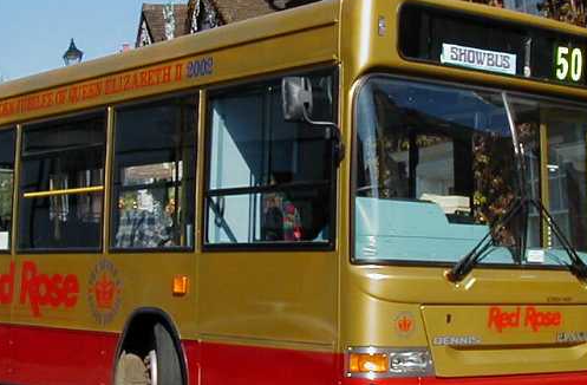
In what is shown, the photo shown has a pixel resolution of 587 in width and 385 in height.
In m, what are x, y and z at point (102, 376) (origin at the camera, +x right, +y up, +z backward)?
(-1.58, -1.51, -9.56)

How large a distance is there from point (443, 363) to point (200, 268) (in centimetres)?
204

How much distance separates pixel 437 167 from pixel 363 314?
4.04 ft

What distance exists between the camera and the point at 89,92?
1016cm

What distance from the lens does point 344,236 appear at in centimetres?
746

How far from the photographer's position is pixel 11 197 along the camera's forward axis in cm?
1110

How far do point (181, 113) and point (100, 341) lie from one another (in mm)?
2075

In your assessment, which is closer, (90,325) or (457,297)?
(457,297)

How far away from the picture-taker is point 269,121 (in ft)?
27.0

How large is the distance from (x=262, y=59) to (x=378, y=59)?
107 cm

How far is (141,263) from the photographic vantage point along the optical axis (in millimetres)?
9239

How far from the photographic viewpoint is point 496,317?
7.82 meters

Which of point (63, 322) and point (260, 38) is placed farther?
point (63, 322)

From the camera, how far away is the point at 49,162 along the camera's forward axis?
10.7m

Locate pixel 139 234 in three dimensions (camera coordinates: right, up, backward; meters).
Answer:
(-1.24, -0.34, -9.36)

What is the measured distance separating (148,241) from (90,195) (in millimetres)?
991

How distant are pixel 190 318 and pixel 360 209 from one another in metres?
1.90

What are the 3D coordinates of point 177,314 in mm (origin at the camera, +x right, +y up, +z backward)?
(-878, -928, -8819)

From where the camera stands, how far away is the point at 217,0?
32364 mm

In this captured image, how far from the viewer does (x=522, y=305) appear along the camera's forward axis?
7946 millimetres
